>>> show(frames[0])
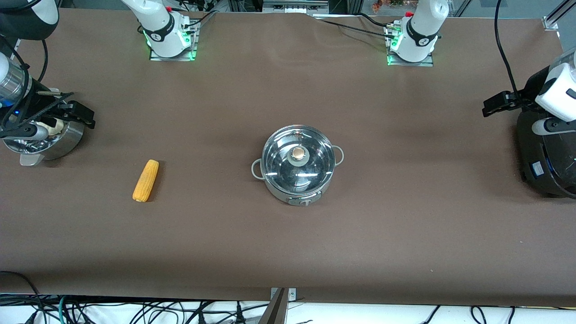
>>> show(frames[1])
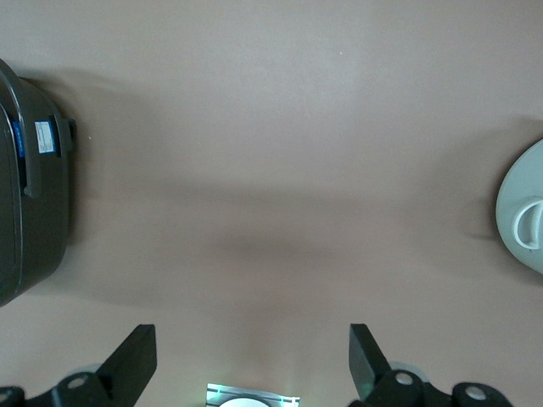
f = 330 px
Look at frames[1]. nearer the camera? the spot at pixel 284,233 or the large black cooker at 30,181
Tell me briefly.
The large black cooker at 30,181 is nearer the lens.
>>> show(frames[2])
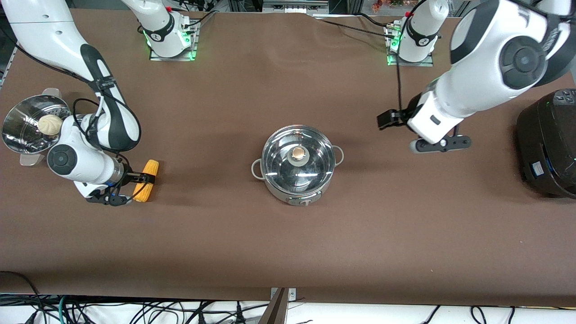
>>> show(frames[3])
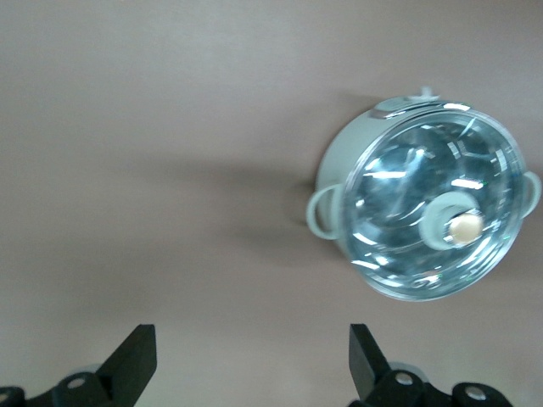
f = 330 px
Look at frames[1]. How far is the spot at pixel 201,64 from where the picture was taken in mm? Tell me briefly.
About 527 mm.
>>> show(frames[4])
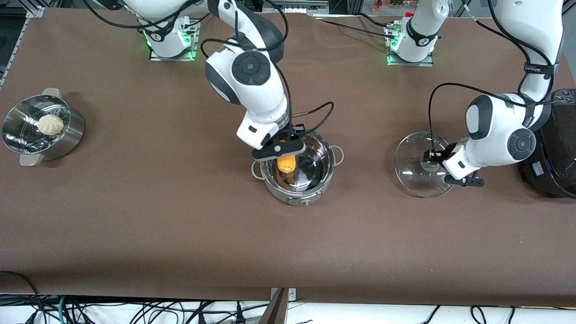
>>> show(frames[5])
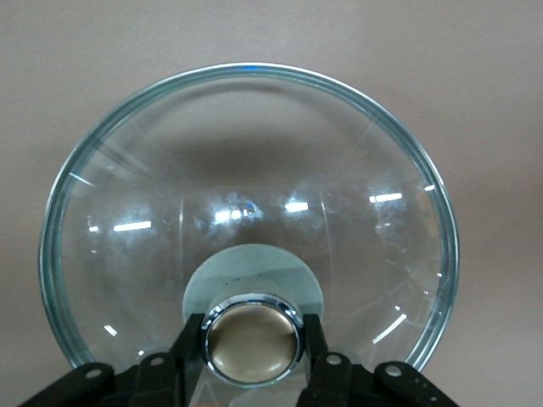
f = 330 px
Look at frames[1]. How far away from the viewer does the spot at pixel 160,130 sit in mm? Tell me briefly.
Somewhere near 556 mm.
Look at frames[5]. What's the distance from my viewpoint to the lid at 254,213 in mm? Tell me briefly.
The depth is 224 mm.
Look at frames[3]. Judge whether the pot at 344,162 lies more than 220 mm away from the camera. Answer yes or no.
Yes
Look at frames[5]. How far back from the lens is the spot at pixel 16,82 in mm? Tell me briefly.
Approximately 194 mm.
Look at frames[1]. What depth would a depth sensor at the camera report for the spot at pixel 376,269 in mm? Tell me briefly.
I'd say 599 mm.
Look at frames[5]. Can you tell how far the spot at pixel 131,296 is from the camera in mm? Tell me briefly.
222 mm from the camera.
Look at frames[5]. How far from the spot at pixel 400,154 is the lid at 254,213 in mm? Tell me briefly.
About 101 mm, straight-line.
